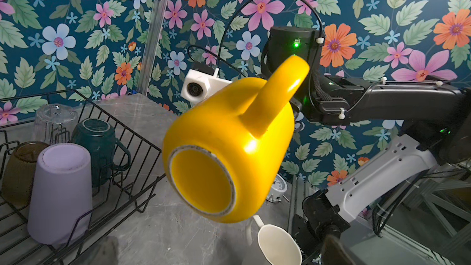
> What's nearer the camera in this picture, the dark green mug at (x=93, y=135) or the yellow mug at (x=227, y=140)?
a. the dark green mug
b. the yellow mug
b.
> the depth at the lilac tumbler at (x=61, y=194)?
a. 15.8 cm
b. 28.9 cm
b.
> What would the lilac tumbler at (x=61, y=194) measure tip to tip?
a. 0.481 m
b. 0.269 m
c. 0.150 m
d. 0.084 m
c.
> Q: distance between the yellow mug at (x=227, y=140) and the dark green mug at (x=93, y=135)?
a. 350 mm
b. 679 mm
a.
